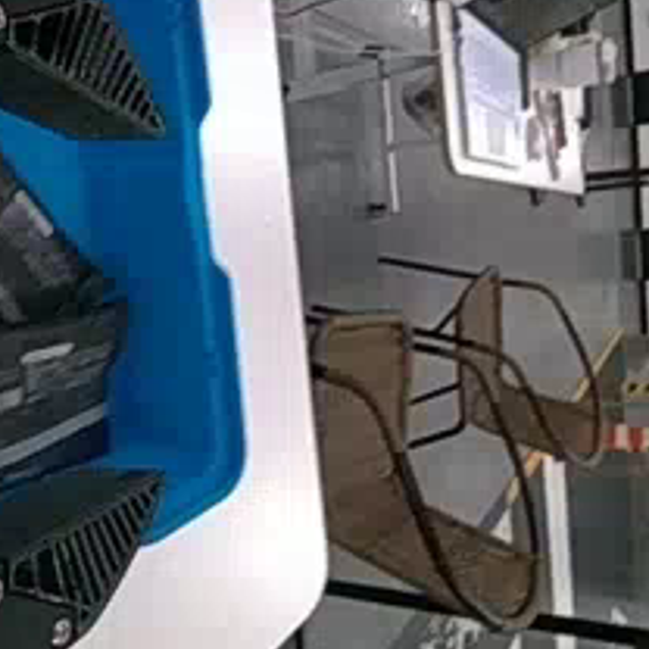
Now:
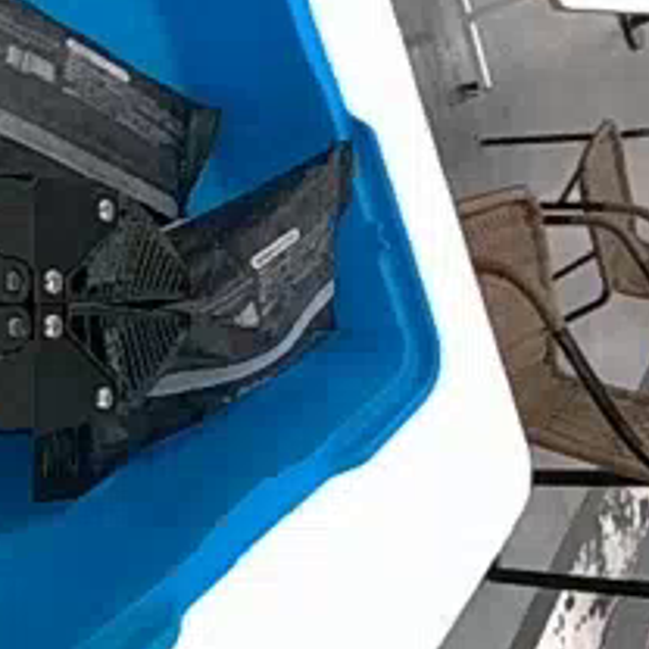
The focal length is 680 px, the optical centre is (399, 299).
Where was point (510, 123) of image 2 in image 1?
[410, 247]
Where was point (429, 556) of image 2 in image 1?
[206, 639]
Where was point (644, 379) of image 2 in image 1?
[489, 512]
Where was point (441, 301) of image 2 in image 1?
[273, 411]
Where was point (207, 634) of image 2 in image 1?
out of view
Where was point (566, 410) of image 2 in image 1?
[397, 530]
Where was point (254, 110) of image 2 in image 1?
[135, 238]
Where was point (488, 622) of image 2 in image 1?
out of view
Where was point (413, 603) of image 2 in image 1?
out of view
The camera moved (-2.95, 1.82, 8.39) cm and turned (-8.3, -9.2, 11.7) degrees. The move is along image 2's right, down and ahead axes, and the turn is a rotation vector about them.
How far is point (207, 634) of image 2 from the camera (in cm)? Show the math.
In image 1: out of view, so can't triangulate
Depth ≈ 27.9 cm
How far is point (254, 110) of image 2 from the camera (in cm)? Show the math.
In image 1: (135, 238)
Lens distortion: small
Without the rotation = (135, 238) rotated by (8.3, 9.2, -11.7) degrees = (234, 186)
Parallax in y = 186 − 110 = 76 px
Pixels from centre = 186 − 299 = -113 px
Depth = (focal length × move down − pixels from centre × move ahead) / parallax = (680 × 1.82 − (-113) × 8.39) / 76 = (1237.6 − (-948.07)) / 76 = 2185.67 / 76 = 28.8 cm
